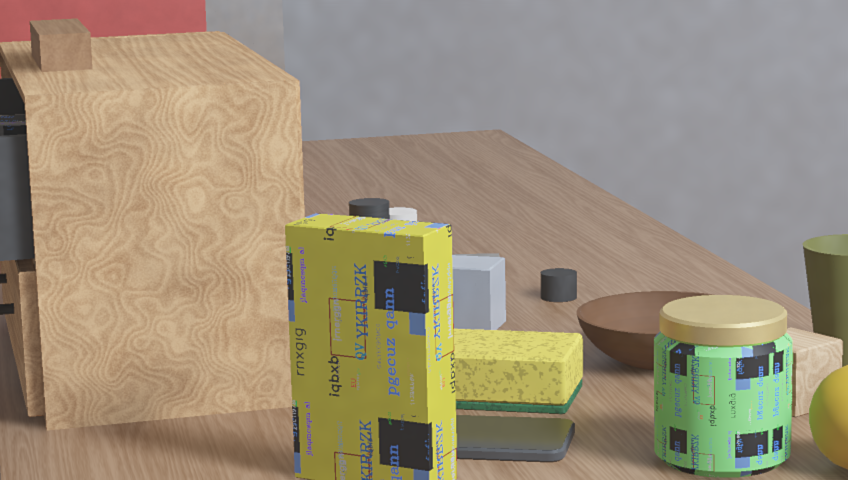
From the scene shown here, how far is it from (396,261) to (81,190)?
0.269 metres

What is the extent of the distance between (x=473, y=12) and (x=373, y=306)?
146.45 inches

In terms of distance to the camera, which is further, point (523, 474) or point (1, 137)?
point (1, 137)

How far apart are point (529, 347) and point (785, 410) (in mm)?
224

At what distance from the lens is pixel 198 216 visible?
1.418 metres

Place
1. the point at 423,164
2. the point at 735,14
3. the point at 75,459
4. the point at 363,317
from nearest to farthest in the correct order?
the point at 363,317 → the point at 75,459 → the point at 423,164 → the point at 735,14

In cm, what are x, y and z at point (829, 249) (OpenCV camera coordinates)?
(30.9, 0.7, 156.2)

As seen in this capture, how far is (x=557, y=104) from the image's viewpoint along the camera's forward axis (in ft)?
16.130

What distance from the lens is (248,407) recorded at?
1454mm

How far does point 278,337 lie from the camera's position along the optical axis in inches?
57.08

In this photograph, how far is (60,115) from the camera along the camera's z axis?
1.381 m

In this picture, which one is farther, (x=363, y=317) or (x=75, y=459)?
(x=75, y=459)

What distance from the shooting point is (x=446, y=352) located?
1269 mm

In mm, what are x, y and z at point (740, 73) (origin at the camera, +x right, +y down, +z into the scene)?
(737, -388, 4782)

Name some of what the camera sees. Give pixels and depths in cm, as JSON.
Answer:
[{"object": "jar", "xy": [723, 386], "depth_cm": 126.9}, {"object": "block", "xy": [60, 45], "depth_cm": 150.3}]

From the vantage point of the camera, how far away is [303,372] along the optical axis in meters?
1.289

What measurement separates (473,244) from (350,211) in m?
0.487

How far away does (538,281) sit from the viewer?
182.3 cm
